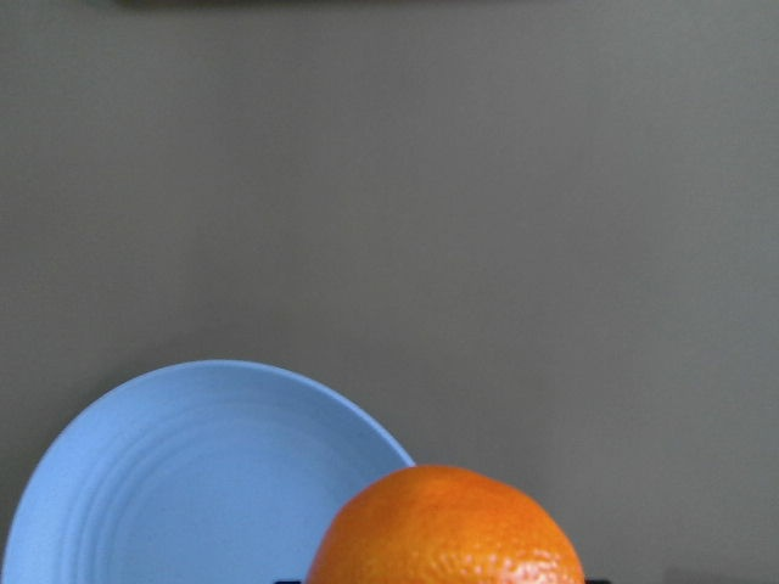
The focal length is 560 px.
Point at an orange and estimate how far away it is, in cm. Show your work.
Position in the image: (431, 523)
Edge pixels: (332, 524), (555, 524)
Apparent size = 555 - 332 = 223 px
True size ≈ 5.6 cm
Distance from the camera = focal length · true size / apparent size = 560 · 5.6 / 223 = 14.1 cm
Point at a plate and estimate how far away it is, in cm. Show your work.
Position in the image: (209, 471)
Edge pixels: (34, 472), (387, 472)
Apparent size = 387 - 34 = 353 px
True size ≈ 17.2 cm
Distance from the camera = focal length · true size / apparent size = 560 · 17.2 / 353 = 27.3 cm
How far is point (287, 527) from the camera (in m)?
0.273
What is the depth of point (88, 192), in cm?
31.6
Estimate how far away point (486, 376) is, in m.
0.268
